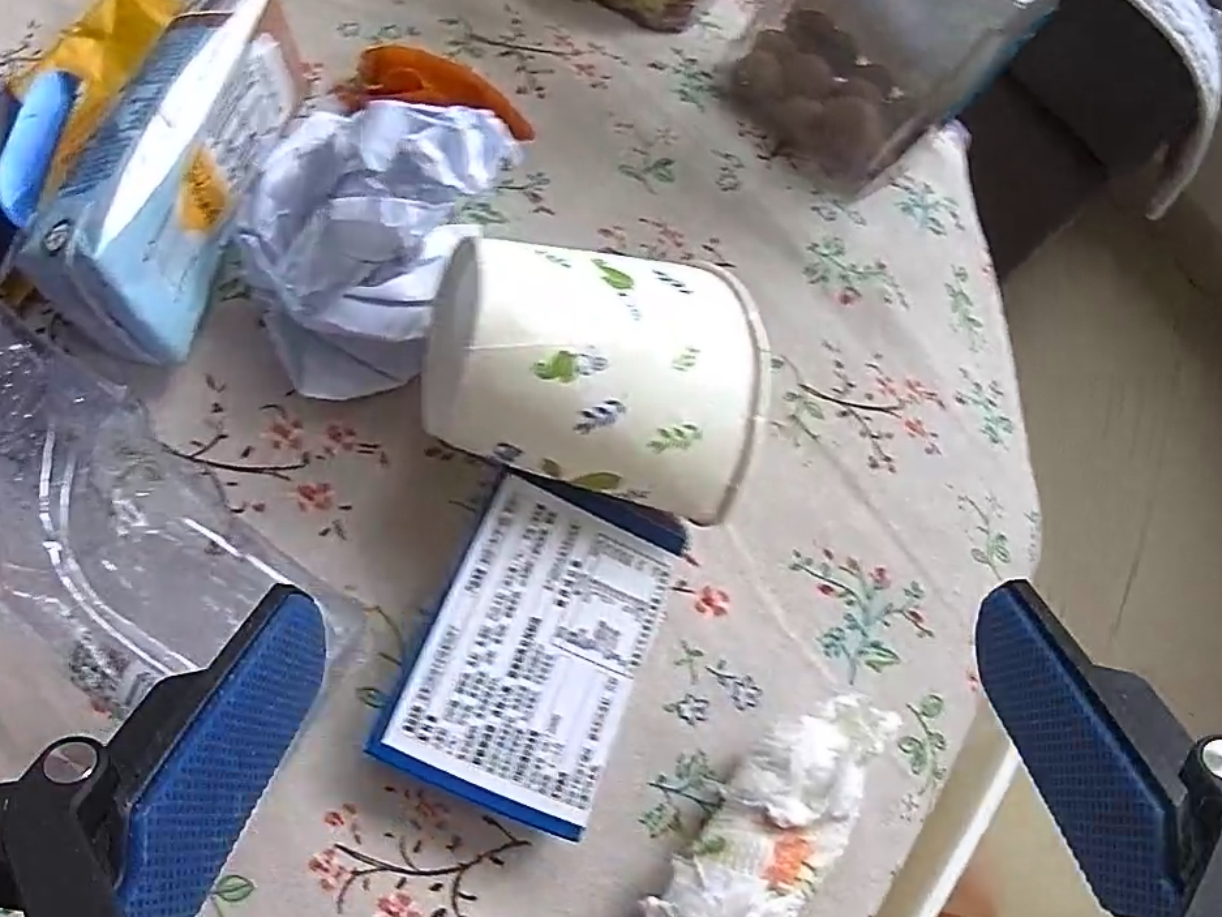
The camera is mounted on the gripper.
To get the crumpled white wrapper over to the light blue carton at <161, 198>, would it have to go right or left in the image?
left
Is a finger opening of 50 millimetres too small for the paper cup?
Yes
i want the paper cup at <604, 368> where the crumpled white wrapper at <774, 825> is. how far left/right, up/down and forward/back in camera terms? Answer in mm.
right by 43, down by 117, back by 12
